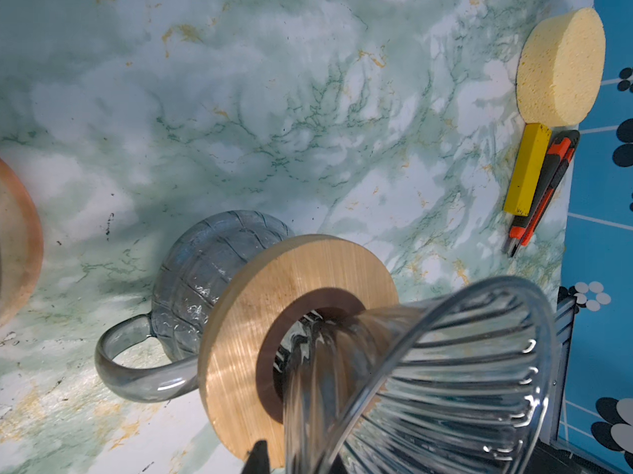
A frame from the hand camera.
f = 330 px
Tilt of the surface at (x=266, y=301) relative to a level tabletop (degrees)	1
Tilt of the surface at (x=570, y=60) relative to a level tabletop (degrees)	2
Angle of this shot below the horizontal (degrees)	55
